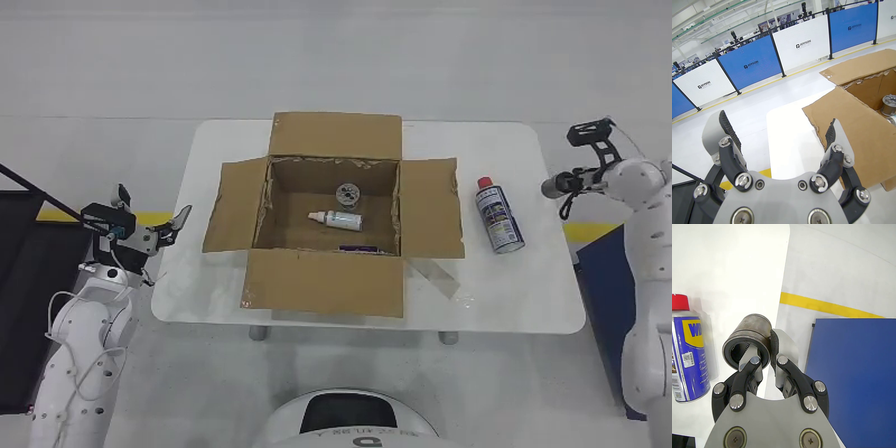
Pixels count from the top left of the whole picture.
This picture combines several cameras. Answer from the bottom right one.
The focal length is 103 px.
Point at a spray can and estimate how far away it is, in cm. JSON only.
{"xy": [683, 355], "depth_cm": 16.5}
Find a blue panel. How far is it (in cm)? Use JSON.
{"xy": [859, 372], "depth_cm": 45.9}
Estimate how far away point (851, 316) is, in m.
1.021
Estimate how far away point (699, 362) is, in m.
0.185
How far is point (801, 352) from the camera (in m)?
1.002
